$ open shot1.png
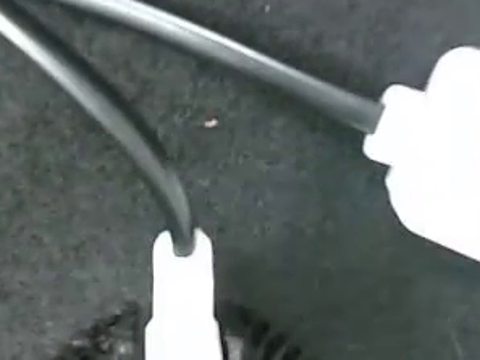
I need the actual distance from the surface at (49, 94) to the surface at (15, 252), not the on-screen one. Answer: 3.1 cm
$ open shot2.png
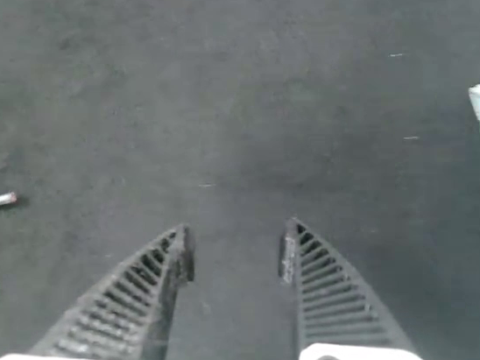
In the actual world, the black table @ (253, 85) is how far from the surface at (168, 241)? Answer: 8.9 cm
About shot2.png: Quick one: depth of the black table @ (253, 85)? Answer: 17.9 cm
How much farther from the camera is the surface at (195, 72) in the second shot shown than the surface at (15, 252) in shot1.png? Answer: 4.5 cm
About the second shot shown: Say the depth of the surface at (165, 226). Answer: 17.2 cm
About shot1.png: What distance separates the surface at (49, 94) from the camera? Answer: 12.3 cm
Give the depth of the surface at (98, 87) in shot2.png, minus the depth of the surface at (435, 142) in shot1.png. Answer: 6.3 cm
